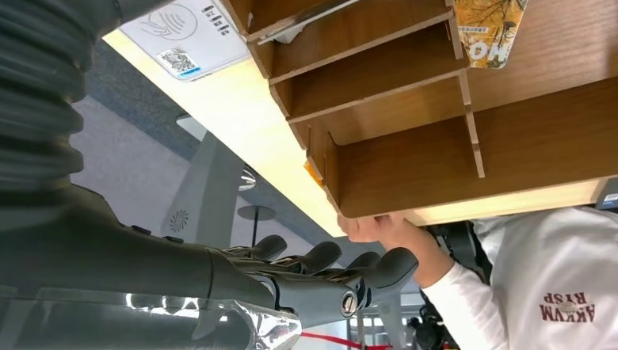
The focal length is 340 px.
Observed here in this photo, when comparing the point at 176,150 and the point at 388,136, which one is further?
the point at 176,150

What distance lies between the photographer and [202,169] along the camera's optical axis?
4.489ft

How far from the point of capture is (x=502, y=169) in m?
0.21

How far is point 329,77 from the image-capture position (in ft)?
0.68

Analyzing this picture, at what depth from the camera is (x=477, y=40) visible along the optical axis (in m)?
0.20

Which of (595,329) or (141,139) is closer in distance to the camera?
(595,329)

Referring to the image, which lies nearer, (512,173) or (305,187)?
(512,173)

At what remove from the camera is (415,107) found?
9.23 inches

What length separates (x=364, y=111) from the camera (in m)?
0.24

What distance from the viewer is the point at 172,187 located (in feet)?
7.24

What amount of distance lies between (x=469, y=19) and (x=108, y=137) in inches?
73.68

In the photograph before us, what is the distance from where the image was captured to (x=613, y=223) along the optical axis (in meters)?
0.77

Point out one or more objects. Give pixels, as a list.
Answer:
- brown partitioned wooden tray [467,116]

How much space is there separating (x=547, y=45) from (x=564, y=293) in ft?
2.38

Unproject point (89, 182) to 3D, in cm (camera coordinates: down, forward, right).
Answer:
(4.8, 214.5, -139.0)

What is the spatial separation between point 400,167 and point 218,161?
48.77 inches

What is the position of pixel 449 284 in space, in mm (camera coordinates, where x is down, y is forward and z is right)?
(236, 723, 302)

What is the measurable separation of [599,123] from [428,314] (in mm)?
1876
